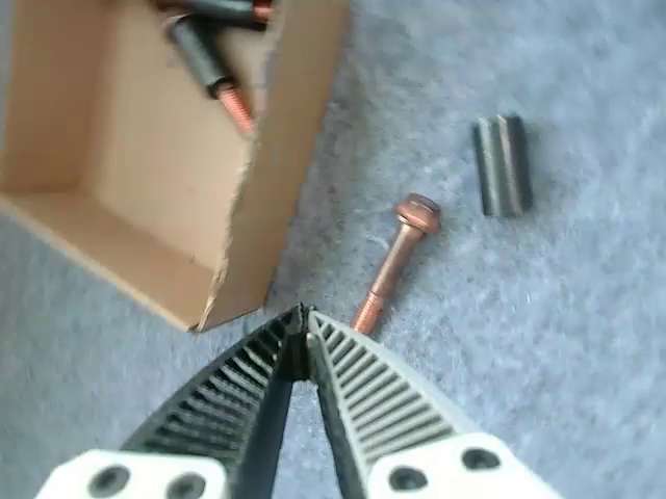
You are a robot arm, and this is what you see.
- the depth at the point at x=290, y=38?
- I'd estimate 16.9 centimeters.
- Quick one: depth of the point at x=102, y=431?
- Maybe 31.7 centimeters.
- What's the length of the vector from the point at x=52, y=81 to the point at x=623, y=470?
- I'd say 31.7 centimeters.
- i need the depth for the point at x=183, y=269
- The depth is 24.2 centimeters.
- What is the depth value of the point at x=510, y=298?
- Approximately 18.3 centimeters.
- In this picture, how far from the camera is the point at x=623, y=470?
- Maybe 17.1 centimeters.
